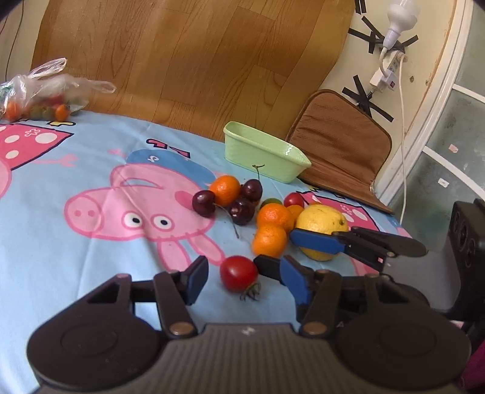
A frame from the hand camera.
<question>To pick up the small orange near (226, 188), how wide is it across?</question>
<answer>About 1.3 inches</answer>
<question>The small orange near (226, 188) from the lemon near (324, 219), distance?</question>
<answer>About 4.5 inches</answer>
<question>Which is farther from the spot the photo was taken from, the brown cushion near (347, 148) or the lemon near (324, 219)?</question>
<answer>The brown cushion</answer>
